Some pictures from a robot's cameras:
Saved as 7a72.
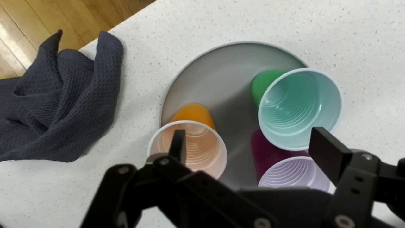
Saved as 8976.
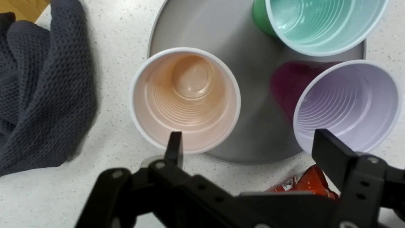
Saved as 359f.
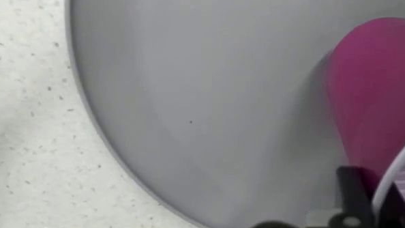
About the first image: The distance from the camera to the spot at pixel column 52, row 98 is 30.8 cm.
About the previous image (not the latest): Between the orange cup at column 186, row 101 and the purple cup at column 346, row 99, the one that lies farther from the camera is the orange cup.
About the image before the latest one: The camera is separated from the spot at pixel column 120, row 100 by 32.4 cm.
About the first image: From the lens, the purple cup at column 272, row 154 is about 29.4 cm away.
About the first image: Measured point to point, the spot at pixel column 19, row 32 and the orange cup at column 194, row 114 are 127.6 cm apart.
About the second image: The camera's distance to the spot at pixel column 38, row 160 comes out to 30.4 cm.
